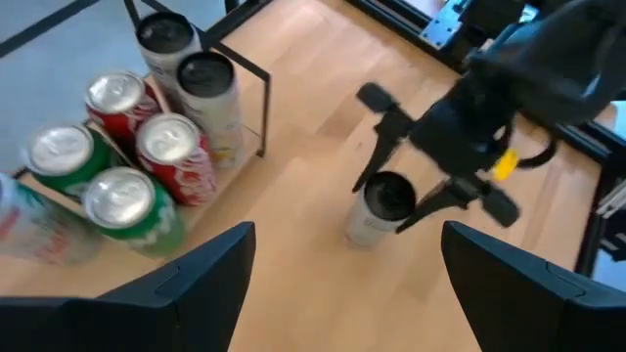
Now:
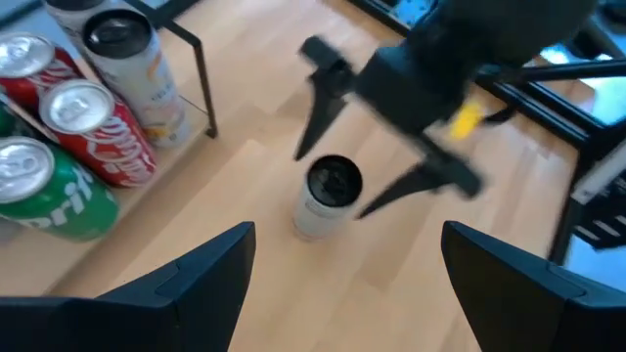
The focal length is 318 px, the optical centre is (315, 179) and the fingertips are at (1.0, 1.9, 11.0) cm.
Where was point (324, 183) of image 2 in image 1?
[380, 198]
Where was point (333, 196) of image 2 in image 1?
[389, 210]
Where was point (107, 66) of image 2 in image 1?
[193, 103]
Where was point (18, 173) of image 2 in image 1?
[126, 201]
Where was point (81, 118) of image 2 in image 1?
[173, 150]
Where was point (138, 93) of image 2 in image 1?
[215, 124]
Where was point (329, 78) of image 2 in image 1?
[389, 126]
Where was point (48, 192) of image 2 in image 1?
[149, 217]
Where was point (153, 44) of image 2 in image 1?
[234, 83]
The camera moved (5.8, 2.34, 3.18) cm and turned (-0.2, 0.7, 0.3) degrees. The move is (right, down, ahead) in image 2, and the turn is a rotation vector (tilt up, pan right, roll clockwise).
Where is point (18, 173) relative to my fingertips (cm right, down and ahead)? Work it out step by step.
Same point in image 1: (126, 201)
Lens distortion: small
Without the rotation = (126, 201) rotated by (0.2, -0.7, -0.3) degrees = (121, 201)
Parallax in x = 121 − 18 = 103 px
Pixels from centre = 121 − 315 = -194 px
Depth = (focal length × move right − pixels from centre × move ahead) ÷ parallax = (318 × 5.8 − (-194) × 3.18) ÷ 103 = (1844.4 − (-616.92)) ÷ 103 = 2461.32 ÷ 103 = 23.9 cm
Right of the camera ≈ -22.7 cm
Down from the camera ≈ -0.4 cm
From the fingertips = (right, down, depth) − fingertips = (-22.7, -0.4, 23.9) − (1.0, 1.9, 11.0) = (-23.7, -2.3, 12.9) cm
Between the fingers? no
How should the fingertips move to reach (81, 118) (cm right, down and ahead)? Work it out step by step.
Same point in image 1: (173, 150)
Lens distortion: small
Without the rotation = (173, 150) rotated by (0.2, -0.7, -0.3) degrees = (168, 149)
Parallax in x = 168 − 81 = 87 px
Pixels from centre = 168 − 315 = -147 px
Depth = (focal length × move right − pixels from centre × move ahead) ÷ parallax = (318 × 5.8 − (-147) × 3.18) ÷ 87 = (1844.4 − (-467.46)) ÷ 87 = 2311.86 ÷ 87 = 26.6 cm
Right of the camera ≈ -19.9 cm
Down from the camera ≈ -5.1 cm
From the fingertips = (right, down, depth) − fingertips = (-19.9, -5.1, 26.6) − (1.0, 1.9, 11.0) = (-20.9, -7.0, 15.6) cm
Between the fingers? no
